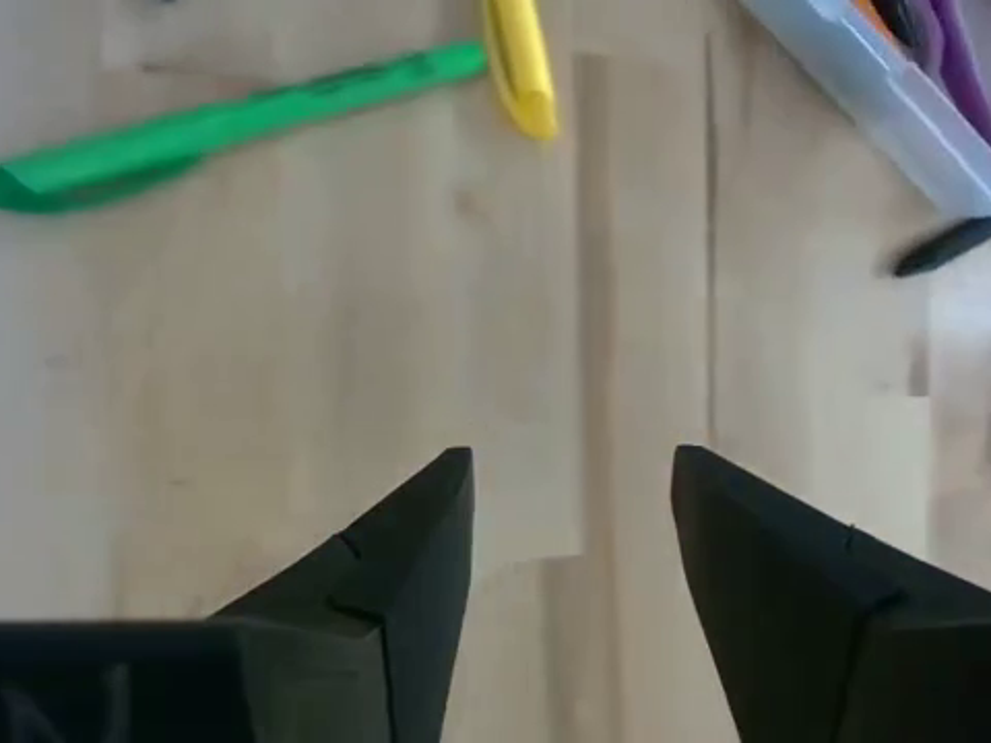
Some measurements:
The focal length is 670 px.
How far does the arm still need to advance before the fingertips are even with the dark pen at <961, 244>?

That'd be 0.14 m.

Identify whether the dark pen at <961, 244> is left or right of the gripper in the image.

Hmm, right.

